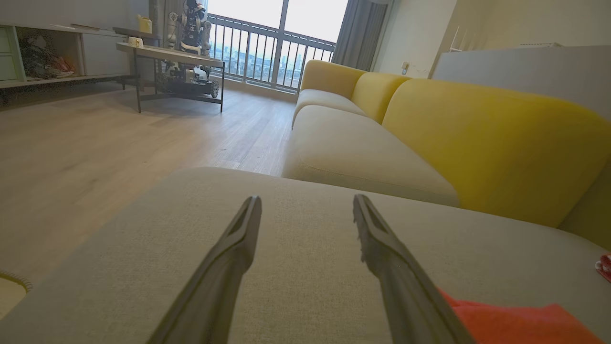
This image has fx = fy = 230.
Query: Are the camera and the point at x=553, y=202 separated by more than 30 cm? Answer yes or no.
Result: Yes.
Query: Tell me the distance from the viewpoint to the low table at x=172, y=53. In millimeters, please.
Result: Roughly 1771 mm from the viewpoint.
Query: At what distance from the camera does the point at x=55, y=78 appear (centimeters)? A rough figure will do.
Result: Roughly 158 cm from the viewpoint.
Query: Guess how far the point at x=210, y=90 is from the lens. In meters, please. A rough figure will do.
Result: Around 2.72 m.
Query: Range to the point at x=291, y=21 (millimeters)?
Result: It's 3432 mm away.
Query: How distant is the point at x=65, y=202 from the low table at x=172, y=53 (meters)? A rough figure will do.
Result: 1.46 m or so.
